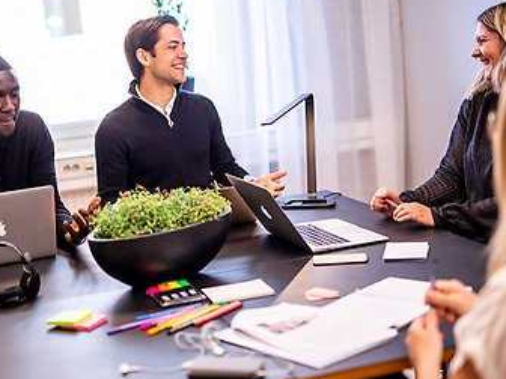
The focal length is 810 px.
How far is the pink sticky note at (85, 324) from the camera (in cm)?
163.8
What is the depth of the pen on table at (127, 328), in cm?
160.1
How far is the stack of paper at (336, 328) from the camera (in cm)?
149.1
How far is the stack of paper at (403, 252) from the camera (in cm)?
192.4
